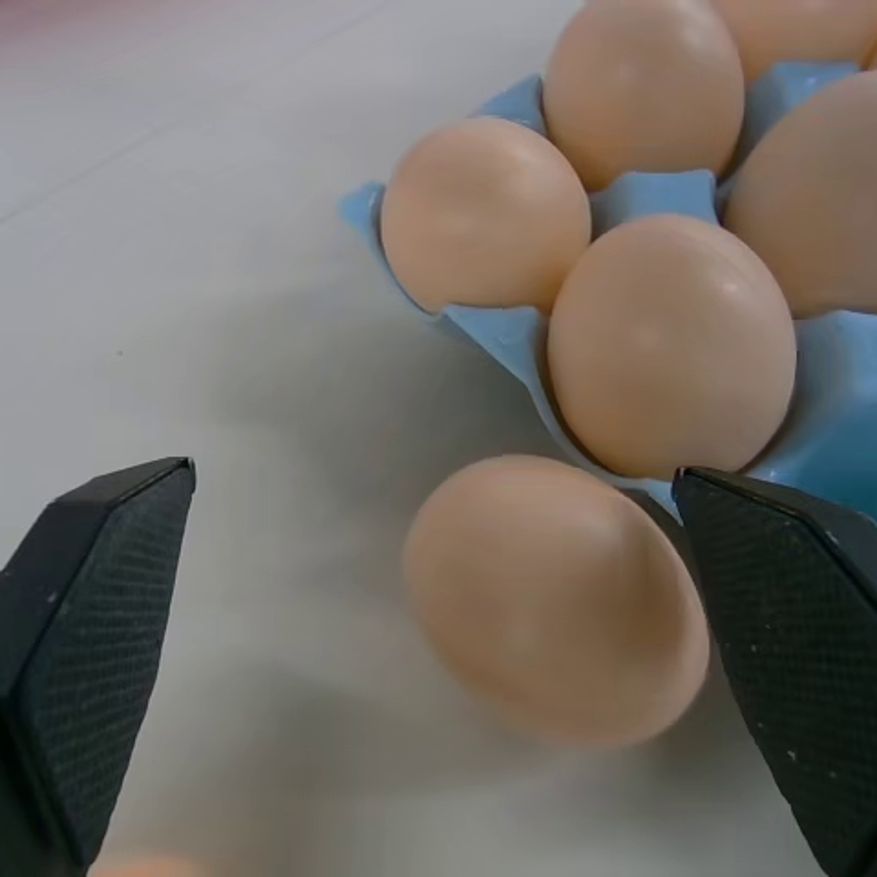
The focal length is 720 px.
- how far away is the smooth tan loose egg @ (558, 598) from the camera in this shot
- About 9.6 centimeters.
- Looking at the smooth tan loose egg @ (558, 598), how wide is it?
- About 4.8 centimeters.
